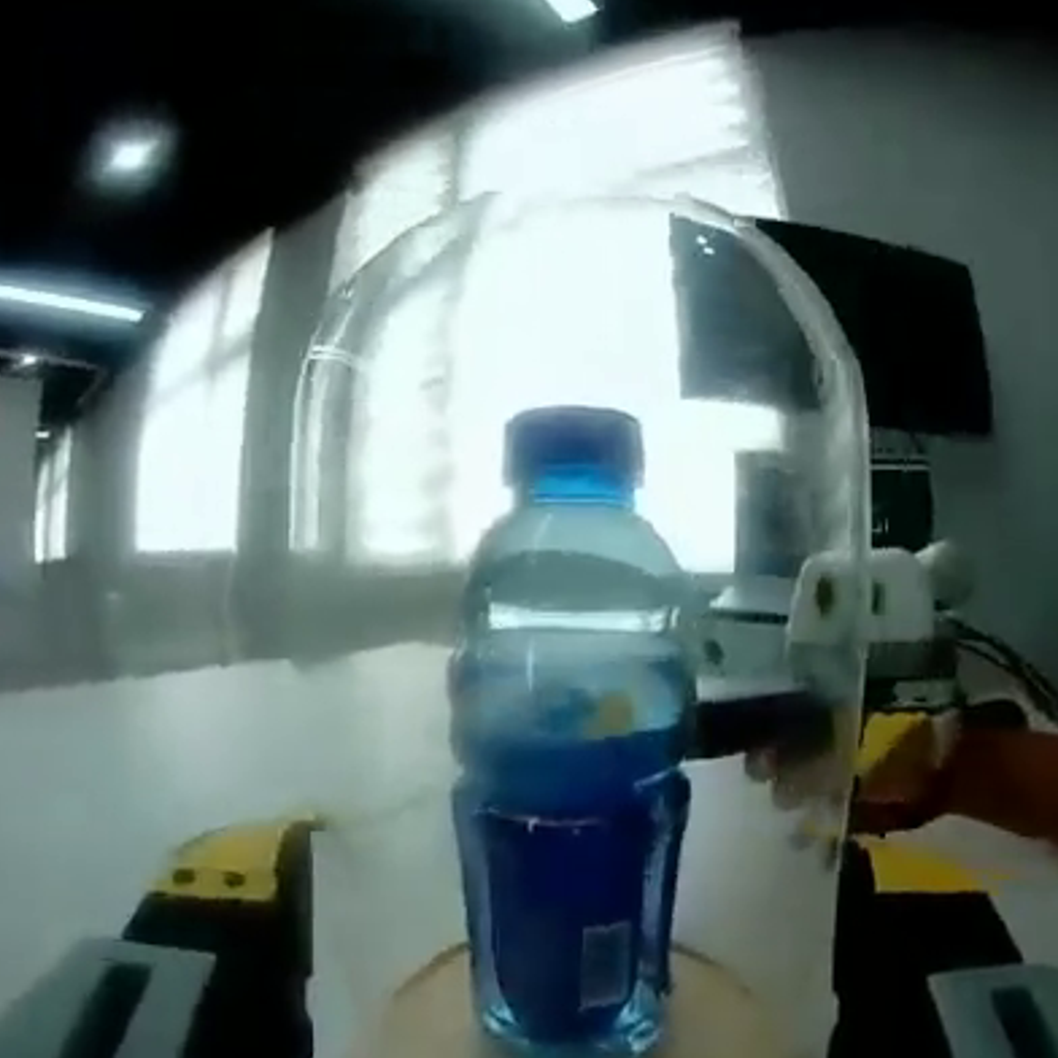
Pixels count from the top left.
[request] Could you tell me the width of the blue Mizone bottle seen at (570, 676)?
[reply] Width-wise, the blue Mizone bottle seen at (570, 676) comes in at 6.2 cm.
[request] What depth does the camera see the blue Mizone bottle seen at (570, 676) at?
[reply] The blue Mizone bottle seen at (570, 676) has a depth from the camera of 13.4 cm.
